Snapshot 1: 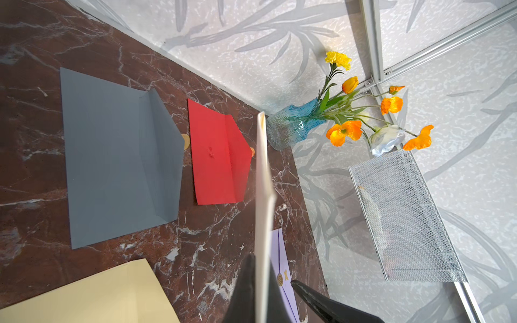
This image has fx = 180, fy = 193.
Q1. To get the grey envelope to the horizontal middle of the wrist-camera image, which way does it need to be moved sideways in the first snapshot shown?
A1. right

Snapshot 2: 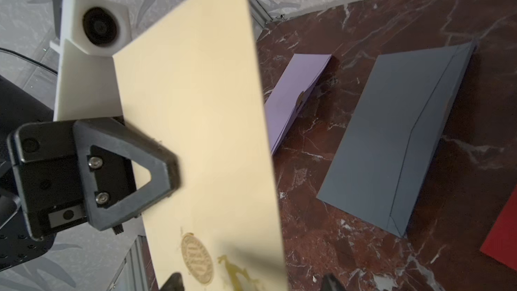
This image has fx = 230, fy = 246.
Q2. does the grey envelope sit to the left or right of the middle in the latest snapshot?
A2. right

